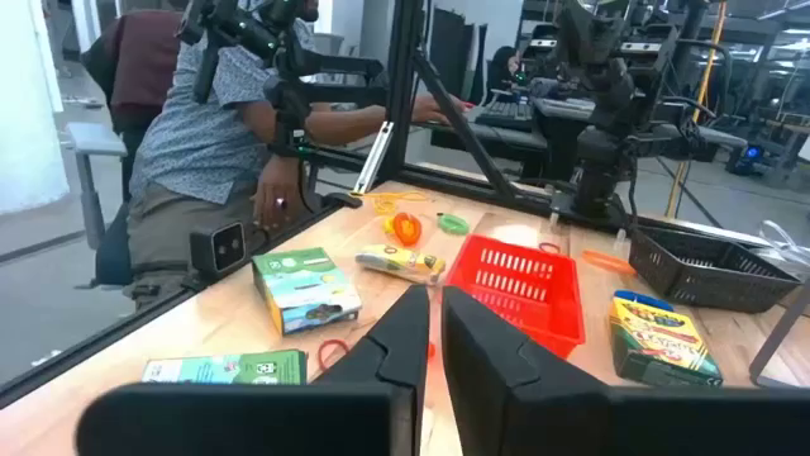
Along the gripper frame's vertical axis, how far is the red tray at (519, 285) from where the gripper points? Down 15.7 cm
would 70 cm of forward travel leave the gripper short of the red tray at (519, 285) No
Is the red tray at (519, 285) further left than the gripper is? No
